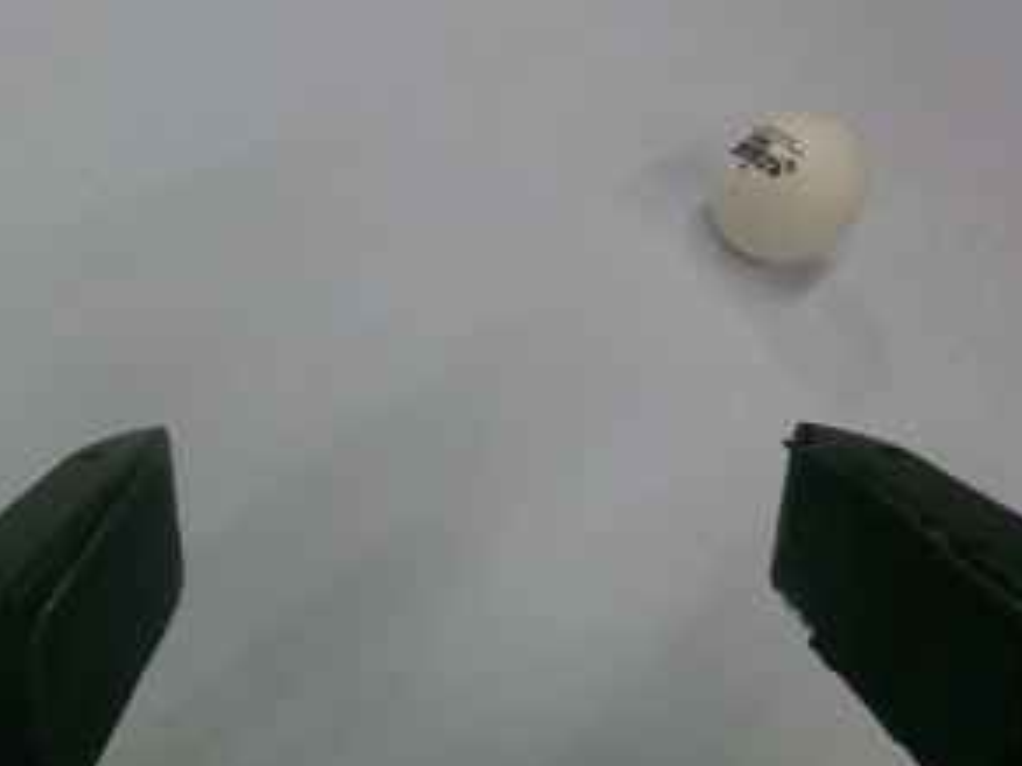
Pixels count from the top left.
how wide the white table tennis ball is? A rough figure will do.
around 4cm
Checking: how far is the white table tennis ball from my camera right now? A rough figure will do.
around 19cm
